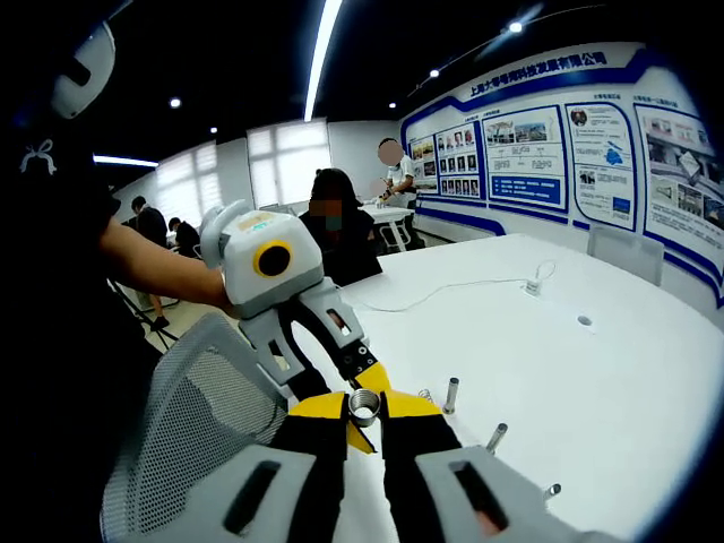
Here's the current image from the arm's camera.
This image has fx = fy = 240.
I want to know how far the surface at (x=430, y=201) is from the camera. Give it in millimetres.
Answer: approx. 4040 millimetres
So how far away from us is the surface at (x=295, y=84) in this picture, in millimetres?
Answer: approx. 2690 millimetres
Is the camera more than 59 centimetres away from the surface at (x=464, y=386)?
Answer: no
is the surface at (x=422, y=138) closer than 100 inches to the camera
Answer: no
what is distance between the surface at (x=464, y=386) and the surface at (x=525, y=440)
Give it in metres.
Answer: approx. 0.127 metres
